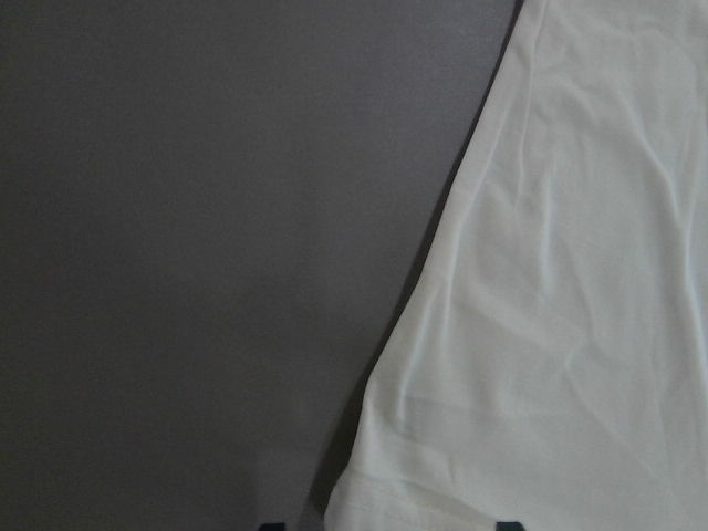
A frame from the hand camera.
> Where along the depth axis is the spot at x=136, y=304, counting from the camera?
5.8 in
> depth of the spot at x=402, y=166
6.9 in
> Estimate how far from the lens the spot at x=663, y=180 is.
8.5 in
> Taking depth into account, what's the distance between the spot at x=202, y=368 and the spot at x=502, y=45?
6.1 in
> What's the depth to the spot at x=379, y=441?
6.7 in
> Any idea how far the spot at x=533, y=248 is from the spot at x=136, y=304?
5.5 in
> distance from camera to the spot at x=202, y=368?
6.0 in
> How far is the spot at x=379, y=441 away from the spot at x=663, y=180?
6.3 in
